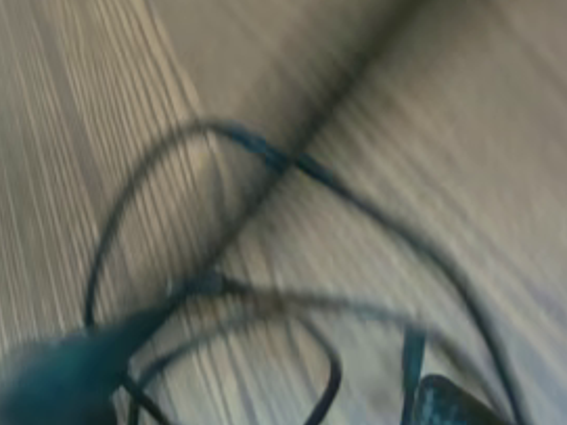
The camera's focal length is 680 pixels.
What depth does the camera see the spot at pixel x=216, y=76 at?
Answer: Approximately 43.1 cm.
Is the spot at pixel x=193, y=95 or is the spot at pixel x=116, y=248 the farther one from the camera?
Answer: The spot at pixel x=193, y=95.
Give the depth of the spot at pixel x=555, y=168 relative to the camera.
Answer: Approximately 40.1 cm.
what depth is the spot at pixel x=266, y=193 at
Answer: Approximately 38.6 cm.
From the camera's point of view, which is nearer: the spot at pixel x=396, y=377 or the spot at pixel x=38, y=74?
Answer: The spot at pixel x=396, y=377.
